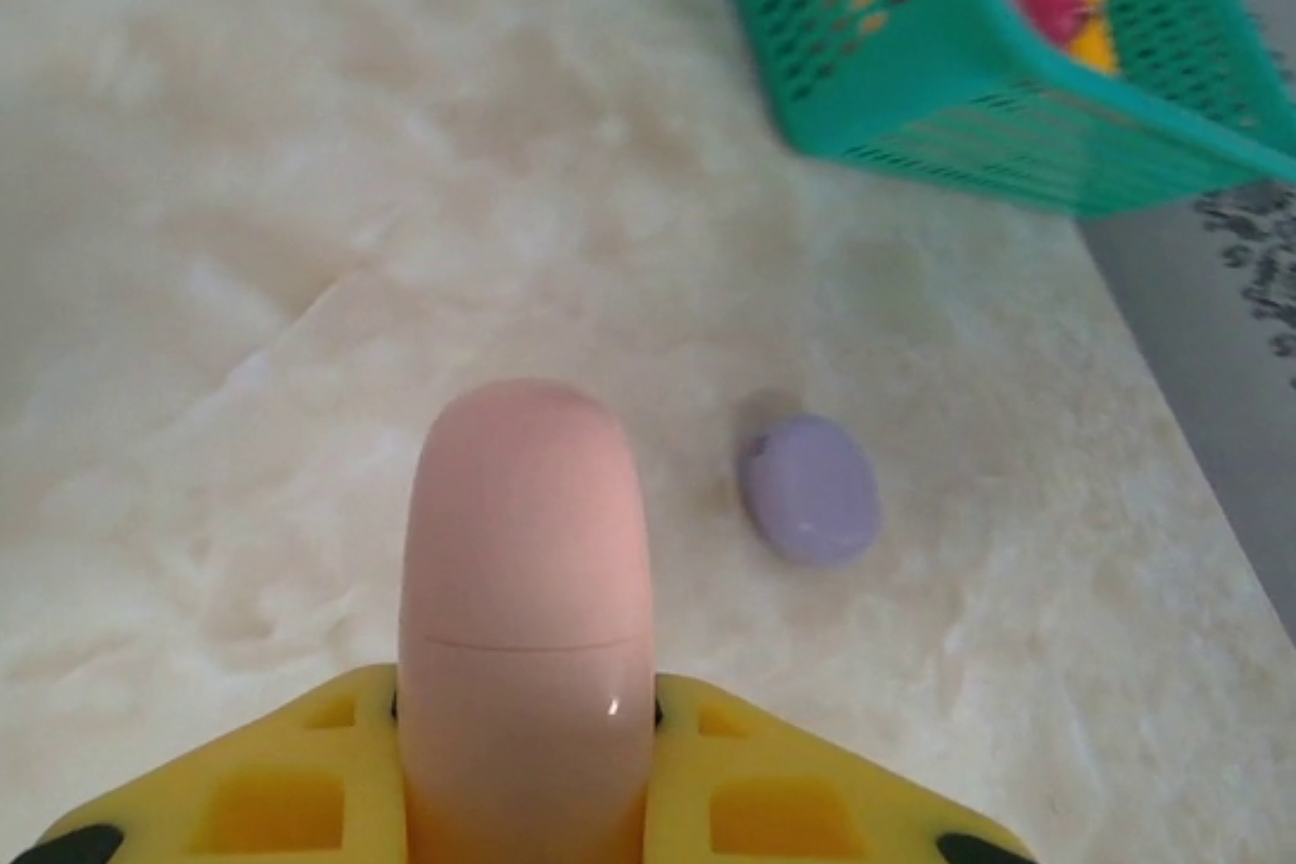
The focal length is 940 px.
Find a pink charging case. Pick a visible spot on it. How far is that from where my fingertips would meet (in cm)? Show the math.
Where the fingertips would meet: at (528, 730), depth ~ 9.4 cm
Pink charging case: at (518, 551), depth ~ 7.4 cm
Ahead = object depth - fingertip depth = 7.4 - 9.4 = -2.0 cm
Right of the fingertips ~ -0.1 cm
Down from the fingertips ~ -2.1 cm
Distance = sqrt(ahead**2 + right**2 + down**2) = sqrt((-2.0)**2 + (-0.1)**2 + (-2.1)**2) = 2.9 cm
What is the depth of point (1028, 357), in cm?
44.5
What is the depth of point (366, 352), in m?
0.236
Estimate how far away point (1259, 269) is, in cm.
54.9
